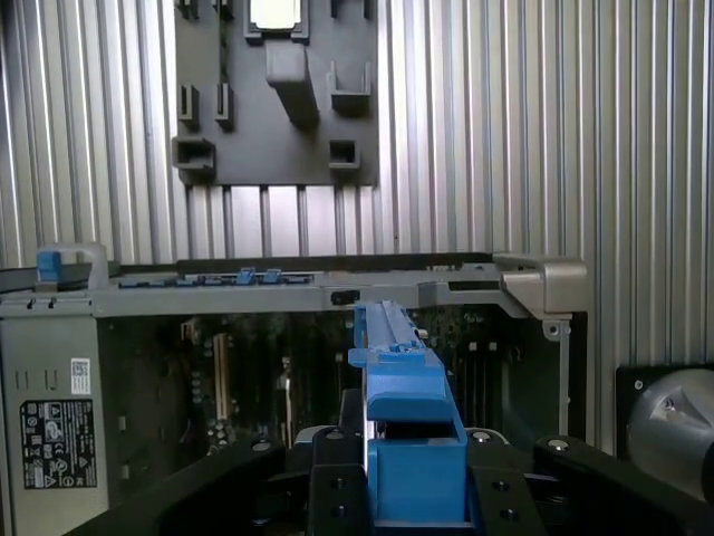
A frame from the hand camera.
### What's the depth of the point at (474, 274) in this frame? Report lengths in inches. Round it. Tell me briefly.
The camera sees the point at (474, 274) at a depth of 13 in.

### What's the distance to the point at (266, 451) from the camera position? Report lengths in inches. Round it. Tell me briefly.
In camera coordinates, the point at (266, 451) has a depth of 4 in.

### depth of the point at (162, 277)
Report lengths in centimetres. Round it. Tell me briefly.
Seen from the camera, the point at (162, 277) lies at a depth of 43 cm.

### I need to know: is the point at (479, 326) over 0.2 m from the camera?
Yes.

